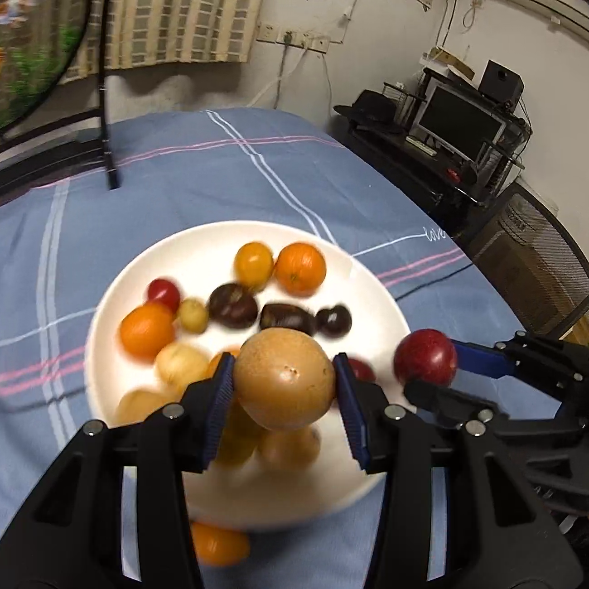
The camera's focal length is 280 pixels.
1. Estimate the camera's range to the blue striped cloth. Give it in millimetres.
353
2. width of the round tan-brown fruit seen at [282, 373]? Give it in millimetres.
40
3. Please identify which of the white plate and the round tan-brown fruit seen at [282, 373] is nearest the camera.
round tan-brown fruit
